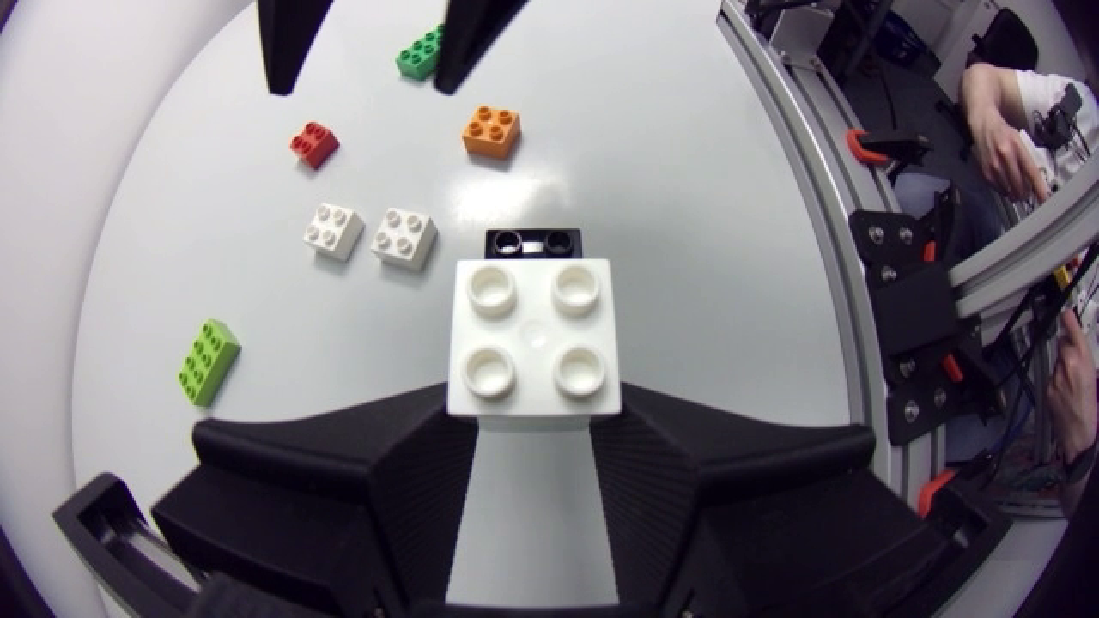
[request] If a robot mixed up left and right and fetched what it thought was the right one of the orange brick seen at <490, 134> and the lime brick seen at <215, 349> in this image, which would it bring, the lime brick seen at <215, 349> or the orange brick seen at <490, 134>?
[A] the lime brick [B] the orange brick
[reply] A
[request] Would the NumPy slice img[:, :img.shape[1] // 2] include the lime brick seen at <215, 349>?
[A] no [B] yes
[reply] B
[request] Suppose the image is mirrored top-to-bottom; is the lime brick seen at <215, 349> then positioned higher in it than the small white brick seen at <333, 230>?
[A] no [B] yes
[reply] B
